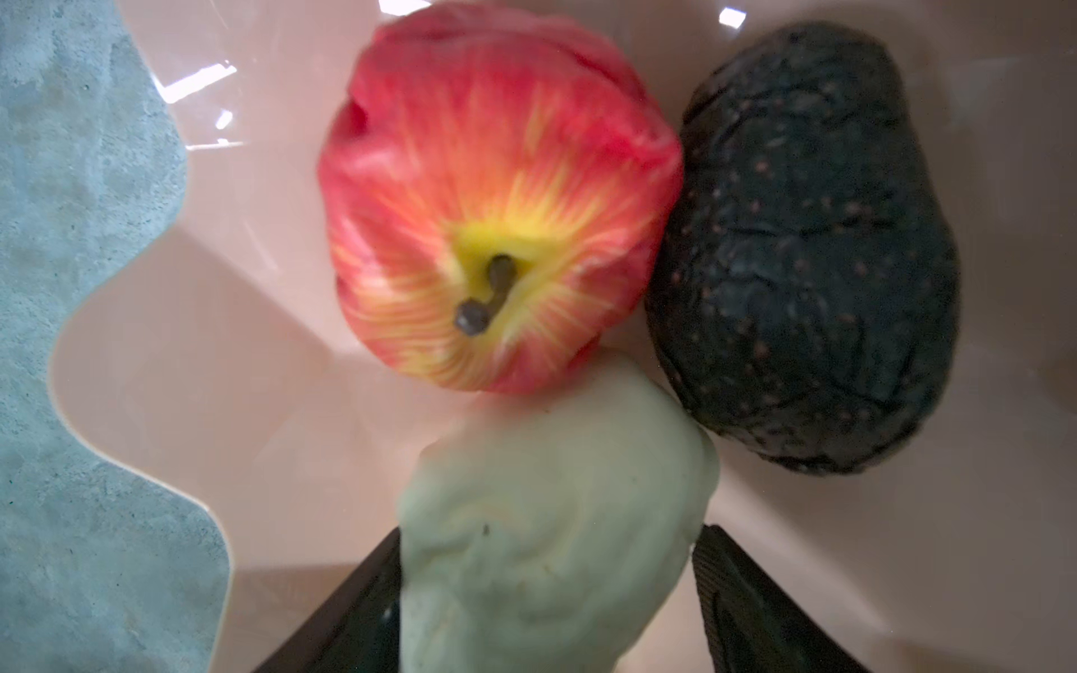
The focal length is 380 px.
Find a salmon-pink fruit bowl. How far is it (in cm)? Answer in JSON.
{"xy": [215, 379], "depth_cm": 10.3}
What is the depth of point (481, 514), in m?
0.068
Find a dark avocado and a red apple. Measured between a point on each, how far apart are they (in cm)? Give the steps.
Dark avocado: at (802, 295), depth ≈ 5.8 cm
Red apple: at (502, 171), depth ≈ 5.1 cm
Gap in the image plane ≈ 4.7 cm
Depth gap = 5.8 − 5.1 = 0.7 cm
Distance = √(gap in the image plane² + depth gap²) = √(4.7² + 0.7²) = 4.8 cm
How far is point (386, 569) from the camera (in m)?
0.078
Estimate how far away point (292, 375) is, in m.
0.113
